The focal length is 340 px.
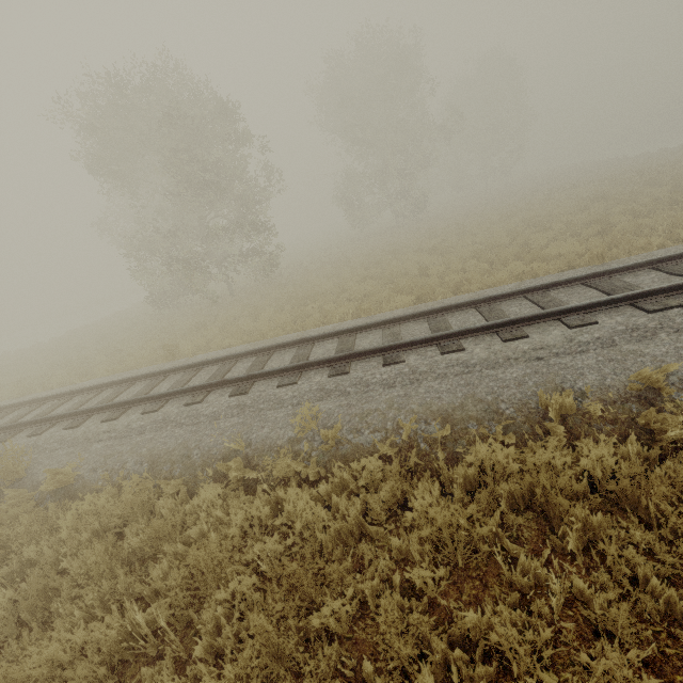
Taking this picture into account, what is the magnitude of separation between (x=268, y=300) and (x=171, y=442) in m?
12.0

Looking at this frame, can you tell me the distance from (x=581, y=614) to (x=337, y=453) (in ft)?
10.2

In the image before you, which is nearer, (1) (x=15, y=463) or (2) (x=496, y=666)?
(2) (x=496, y=666)

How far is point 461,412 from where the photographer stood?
16.2 feet

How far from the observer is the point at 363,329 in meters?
8.31

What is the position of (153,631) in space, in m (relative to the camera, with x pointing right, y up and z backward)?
(-2.06, -3.17, -3.74)

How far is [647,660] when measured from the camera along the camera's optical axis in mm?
2520

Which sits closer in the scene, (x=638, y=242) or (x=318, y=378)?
(x=318, y=378)

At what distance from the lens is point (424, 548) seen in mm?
3398

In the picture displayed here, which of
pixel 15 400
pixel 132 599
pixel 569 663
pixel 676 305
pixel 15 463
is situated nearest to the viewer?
pixel 569 663

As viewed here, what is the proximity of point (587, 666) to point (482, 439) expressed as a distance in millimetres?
2475

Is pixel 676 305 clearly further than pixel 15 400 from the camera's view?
No

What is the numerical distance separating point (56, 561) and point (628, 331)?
9.18 metres

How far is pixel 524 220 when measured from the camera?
1795 centimetres

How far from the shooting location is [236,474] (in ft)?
15.4

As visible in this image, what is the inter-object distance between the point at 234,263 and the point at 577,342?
17425mm

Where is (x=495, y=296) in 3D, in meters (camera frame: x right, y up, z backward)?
(3.45, 1.02, -7.65)

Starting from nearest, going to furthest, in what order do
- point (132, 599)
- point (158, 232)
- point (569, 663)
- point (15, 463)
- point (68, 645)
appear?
point (569, 663) < point (68, 645) < point (132, 599) < point (15, 463) < point (158, 232)

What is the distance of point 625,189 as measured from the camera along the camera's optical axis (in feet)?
64.1

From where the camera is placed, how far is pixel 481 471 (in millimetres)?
4449

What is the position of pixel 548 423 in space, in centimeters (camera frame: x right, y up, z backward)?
(266, -105, -440)

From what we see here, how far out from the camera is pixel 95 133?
16.2m

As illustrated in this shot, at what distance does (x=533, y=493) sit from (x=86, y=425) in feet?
29.3
